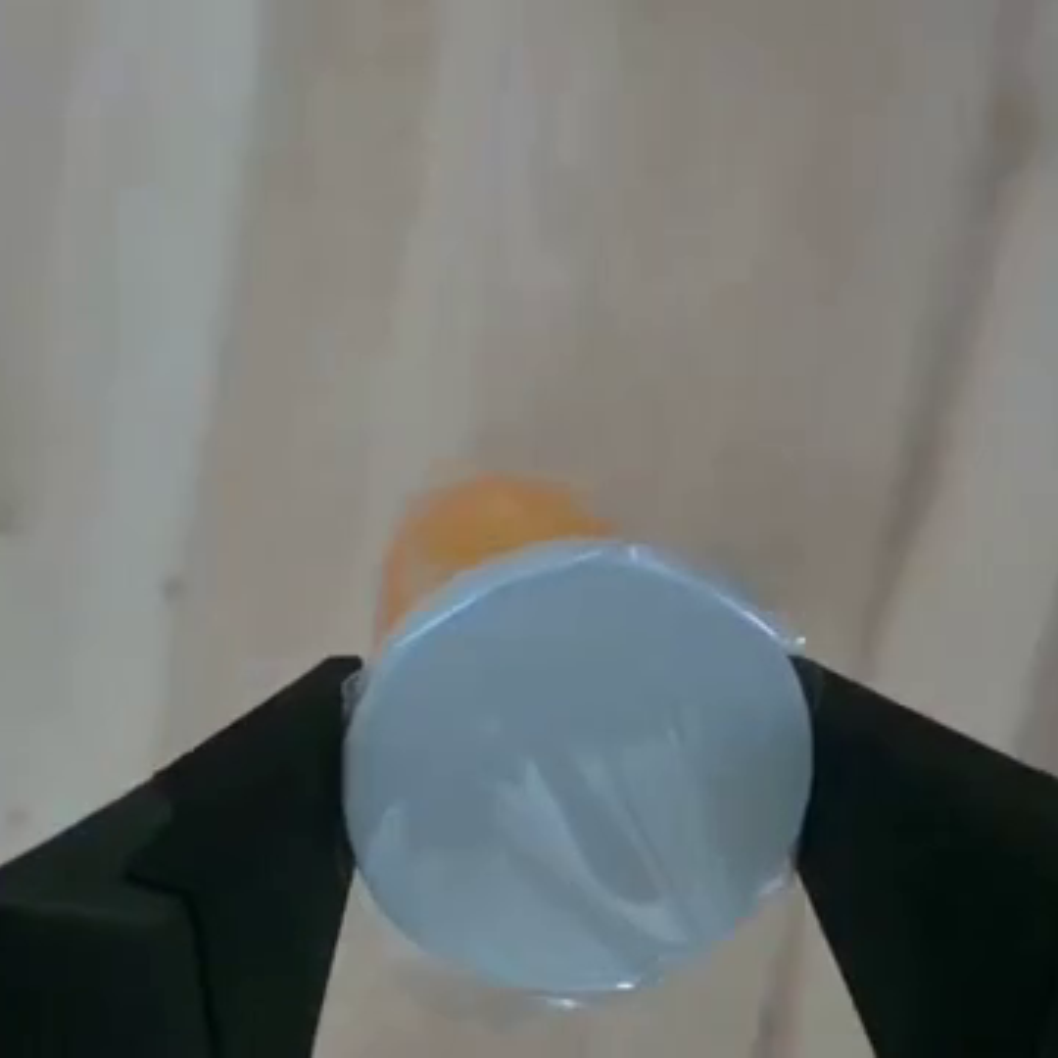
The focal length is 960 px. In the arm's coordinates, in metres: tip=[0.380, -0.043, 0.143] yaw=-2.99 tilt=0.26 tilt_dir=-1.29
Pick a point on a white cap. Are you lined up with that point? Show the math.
White cap: at (577, 736)
Spot straight below the gripper: (571, 703)
Offset right in the picture ~ 0.000 m
Offset up in the picture ~ 0.001 m
Picture right, in the arm's axes = (cos(yaw), sin(yaw)) = (cos(-2.99), sin(-2.99)) = (-0.989, -0.151)
Picture up, in the arm's axes = (-sin(yaw), cos(yaw)) = (0.151, -0.989)
Move = offset right * picture right + offset up * picture up = 0.000 * (-0.989, -0.151) + 0.001 * (0.151, -0.989) = (0.000, -0.001) m
Target = tip + move = (0.380, -0.043) + (0.000, -0.001) = (0.380, -0.044) m
Distance to move = sqrt(0.000**2 + (-0.001)**2) = 0.001 m
Lined up (within 0.02 m)? 0.001 < 0.02, so yes
